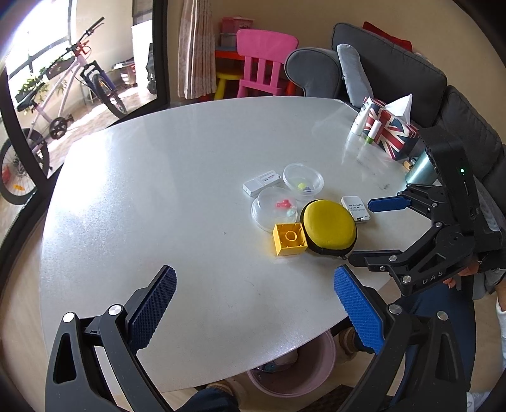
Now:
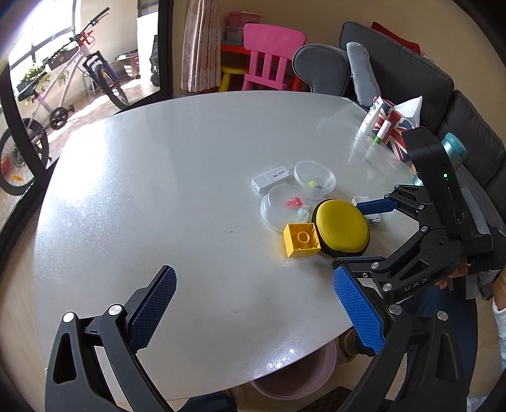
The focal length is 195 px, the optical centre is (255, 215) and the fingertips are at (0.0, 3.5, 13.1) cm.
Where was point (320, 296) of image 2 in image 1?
[309, 291]
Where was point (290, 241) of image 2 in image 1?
[278, 240]
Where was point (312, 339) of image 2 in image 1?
[303, 331]
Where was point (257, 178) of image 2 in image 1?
[248, 182]
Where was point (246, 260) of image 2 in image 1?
[238, 259]
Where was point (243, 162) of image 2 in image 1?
[236, 167]
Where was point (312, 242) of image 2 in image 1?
[299, 240]
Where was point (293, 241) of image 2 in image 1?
[280, 239]
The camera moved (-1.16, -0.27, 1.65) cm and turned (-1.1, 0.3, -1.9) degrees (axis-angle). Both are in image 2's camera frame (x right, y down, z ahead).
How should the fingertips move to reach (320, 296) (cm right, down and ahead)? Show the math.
In image 1: (309, 291)
Lens distortion: too large to triangulate
Depth ≈ 18.4 cm
Right of the camera ≈ 6.9 cm
Down from the camera ≈ 8.6 cm
From the fingertips = (right, down, depth) − fingertips = (6.9, 8.6, 18.4) − (0.0, 3.5, 13.1) = (6.9, 5.1, 5.3) cm
Would the fingertips close on that exact spot? no
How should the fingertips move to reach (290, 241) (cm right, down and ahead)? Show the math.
In image 1: (278, 240)
Lens distortion: small
Corrected for the turn = (278, 240) rotated by (1.1, -0.3, 1.9) degrees = (276, 237)
Shift in x = 276 − 290 = -14 px
Pixels from centre = 276 − 255 = 21 px
Depth = (focal length × move right − pixels from centre × move ahead) ÷ shift = (195 × (-1.16) − 21 × 1.65) ÷ (-14) = (-226.2 − 34.65) ÷ (-14) = -260.85 ÷ (-14) = 18.6 cm
Right of the camera = (x − centre x) × depth ÷ focal length = (290 − 255) × 18.6 ÷ 195 = 3.3 cm
Down from the camera = (y − centre y) × depth ÷ focal length = (241 − 215) × 18.6 ÷ 195 = 2.5 cm
From the fingertips = (right, down, depth) − fingertips = (3.3, 2.5, 18.6) − (0.0, 3.5, 13.1) = (3.3, -1.0, 5.5) cm
Would the fingertips close on that exact spot? no
